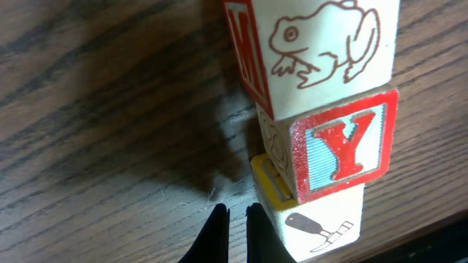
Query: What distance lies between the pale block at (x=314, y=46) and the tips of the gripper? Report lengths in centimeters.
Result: 7.2
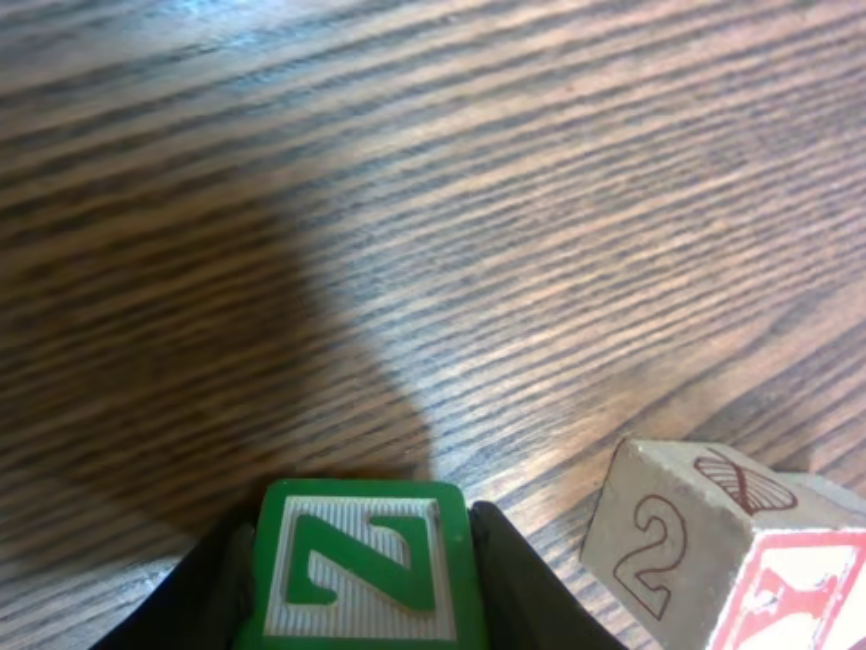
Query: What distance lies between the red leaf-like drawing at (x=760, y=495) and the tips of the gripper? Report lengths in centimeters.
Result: 7.4
